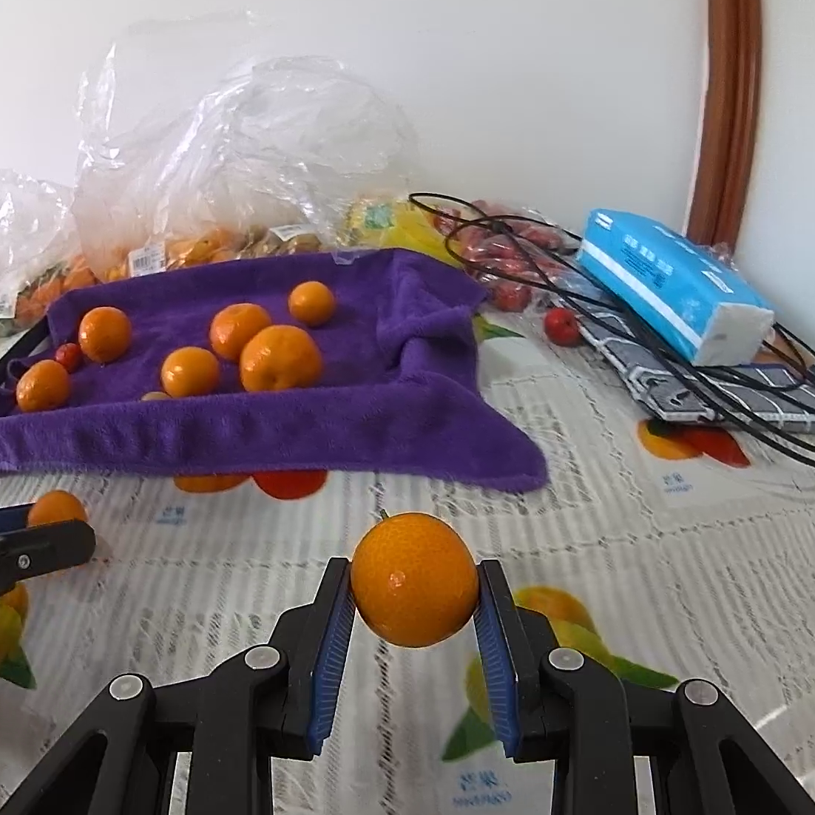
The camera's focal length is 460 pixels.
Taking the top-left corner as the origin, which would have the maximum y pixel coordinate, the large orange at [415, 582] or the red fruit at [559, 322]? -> The large orange
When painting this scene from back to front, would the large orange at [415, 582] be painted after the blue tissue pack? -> Yes
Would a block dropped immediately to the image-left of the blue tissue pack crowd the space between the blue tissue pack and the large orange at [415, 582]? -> Yes
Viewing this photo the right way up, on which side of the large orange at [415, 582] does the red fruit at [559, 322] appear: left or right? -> Right
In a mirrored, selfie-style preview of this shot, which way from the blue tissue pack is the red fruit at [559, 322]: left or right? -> Right
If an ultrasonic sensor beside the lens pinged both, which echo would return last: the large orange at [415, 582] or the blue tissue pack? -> The blue tissue pack
